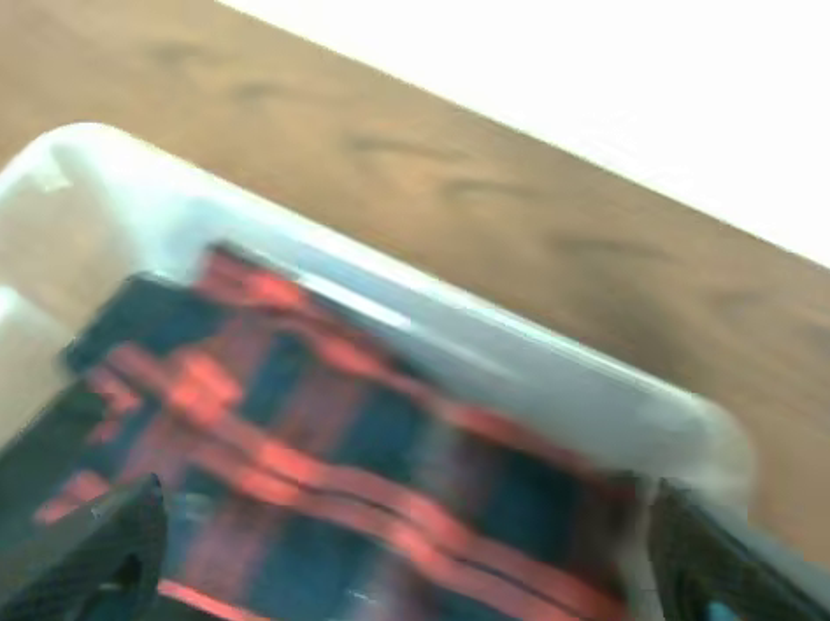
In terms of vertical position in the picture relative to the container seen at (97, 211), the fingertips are further down.
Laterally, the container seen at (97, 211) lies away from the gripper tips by 187 mm to the left.
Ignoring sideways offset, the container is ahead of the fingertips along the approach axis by 262 mm.
